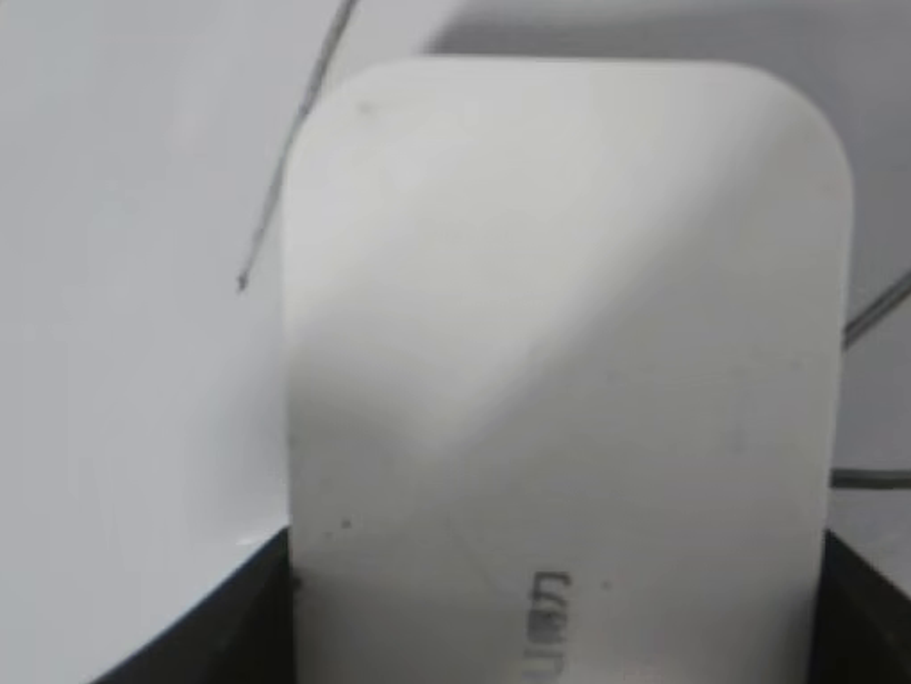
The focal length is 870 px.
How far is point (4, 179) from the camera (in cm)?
13.4
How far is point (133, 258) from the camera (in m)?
0.14
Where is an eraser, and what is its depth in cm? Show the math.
Location: (568, 358)
Edge pixels: (290, 457), (829, 457)
Size in pixels = 829 - 290 = 539 px
Physical size: about 5.8 cm
Distance = focal length * physical size / size in pixels = 870 * 5.8 / 539 = 9.4 cm
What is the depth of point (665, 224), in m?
0.09
